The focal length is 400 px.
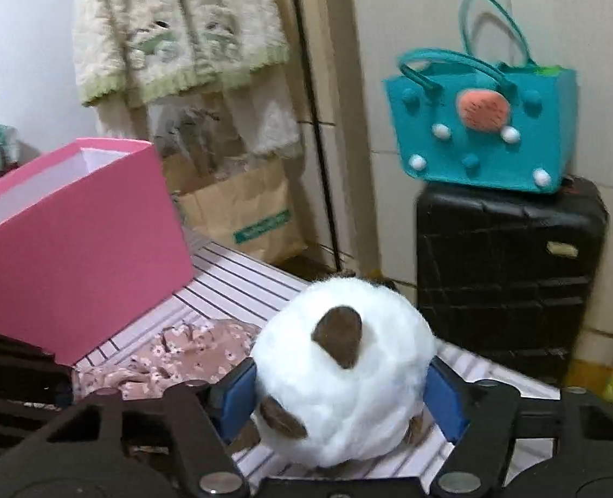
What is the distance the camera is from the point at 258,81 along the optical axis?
1098 millimetres

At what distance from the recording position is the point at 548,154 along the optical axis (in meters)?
0.547

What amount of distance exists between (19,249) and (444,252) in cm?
66.7

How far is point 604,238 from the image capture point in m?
0.532

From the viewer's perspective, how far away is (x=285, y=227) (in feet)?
3.984

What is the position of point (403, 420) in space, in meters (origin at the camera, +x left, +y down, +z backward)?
(-0.032, 0.057, -0.124)

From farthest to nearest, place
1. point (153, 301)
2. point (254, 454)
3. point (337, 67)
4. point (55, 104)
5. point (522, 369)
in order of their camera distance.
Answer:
point (55, 104), point (337, 67), point (522, 369), point (153, 301), point (254, 454)

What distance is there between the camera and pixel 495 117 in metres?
0.551

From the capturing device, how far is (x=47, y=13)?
1.078 meters

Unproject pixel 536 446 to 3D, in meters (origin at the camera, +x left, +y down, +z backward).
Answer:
(-0.097, 0.083, -0.136)

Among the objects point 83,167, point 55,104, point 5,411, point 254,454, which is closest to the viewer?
point 5,411

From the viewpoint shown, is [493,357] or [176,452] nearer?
[176,452]

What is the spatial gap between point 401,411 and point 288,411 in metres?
0.038

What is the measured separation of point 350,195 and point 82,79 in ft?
2.770

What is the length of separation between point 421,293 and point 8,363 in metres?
0.748

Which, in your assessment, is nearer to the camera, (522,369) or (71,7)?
(522,369)

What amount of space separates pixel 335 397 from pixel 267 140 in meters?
1.149

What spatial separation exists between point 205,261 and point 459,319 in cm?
59.4

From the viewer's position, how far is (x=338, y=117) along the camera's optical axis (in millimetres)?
1129

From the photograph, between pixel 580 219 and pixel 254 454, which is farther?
pixel 580 219

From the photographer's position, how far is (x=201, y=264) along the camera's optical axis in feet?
1.062

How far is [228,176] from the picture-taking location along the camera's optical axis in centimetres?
120.1

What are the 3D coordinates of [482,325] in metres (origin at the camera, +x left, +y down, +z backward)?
(-0.344, 0.147, -0.729)
